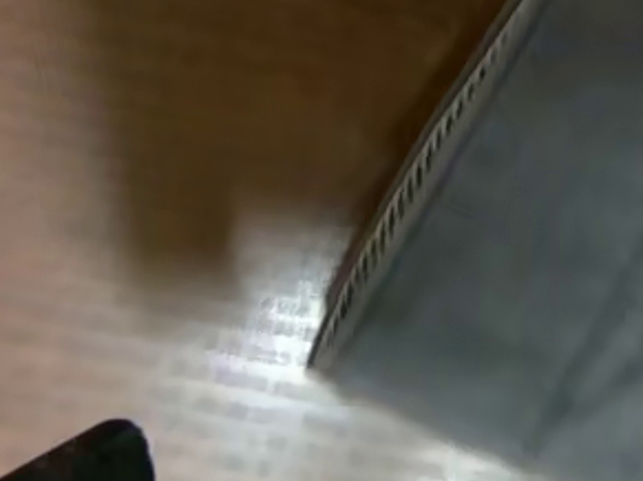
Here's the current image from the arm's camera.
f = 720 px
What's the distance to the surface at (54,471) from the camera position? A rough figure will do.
85 millimeters.
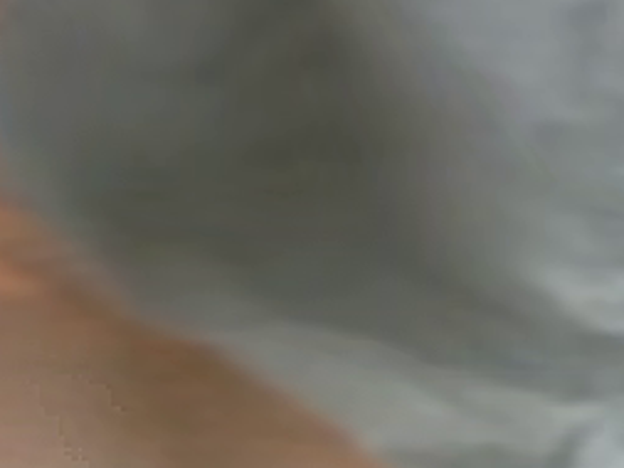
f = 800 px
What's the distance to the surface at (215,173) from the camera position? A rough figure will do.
251 millimeters.
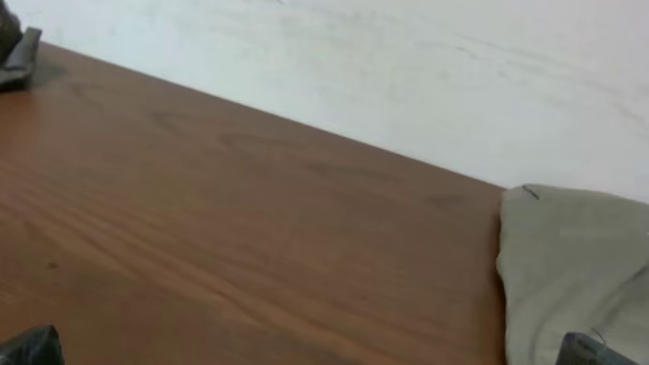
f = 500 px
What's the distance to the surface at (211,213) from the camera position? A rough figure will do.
431 millimeters.
